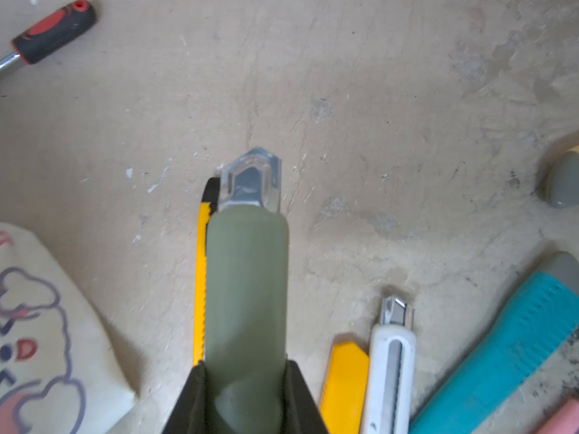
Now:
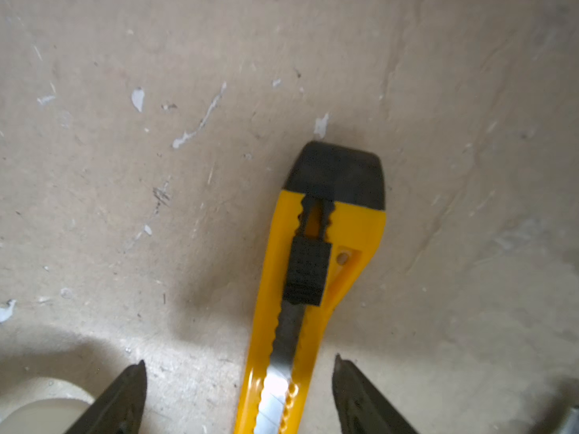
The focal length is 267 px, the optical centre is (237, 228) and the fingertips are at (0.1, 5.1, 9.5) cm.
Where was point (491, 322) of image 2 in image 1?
[332, 258]
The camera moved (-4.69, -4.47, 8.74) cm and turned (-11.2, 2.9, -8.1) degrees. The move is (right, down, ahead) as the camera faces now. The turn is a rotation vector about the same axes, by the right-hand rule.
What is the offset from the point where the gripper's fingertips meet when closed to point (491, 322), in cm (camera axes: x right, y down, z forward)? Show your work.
In image 1: (332, 258)
Lens distortion: small
With the camera's turn undone = (332, 258) rotated by (11.2, -2.9, 8.1) degrees = (315, 218)
Disparity in x = 315 - 491 = -176 px
Pixels from centre = 315 - 237 = 78 px
Depth = (focal length · move right - pixels from centre · move ahead) / disparity = (267 · (-4.69) - 78 · 8.74) / (-176) = (-1252.23 - 681.72) / (-176) = -1933.95 / (-176) = 11.0 cm
Right of the camera ≈ 10.5 cm
Down from the camera ≈ 3.6 cm
Offset = (right, down, depth) - fingertips = (10.5, 3.6, 11.0) - (0.1, 5.1, 9.5) = (10.4, -1.5, 1.5) cm
Would the fingertips close on that exact spot? no
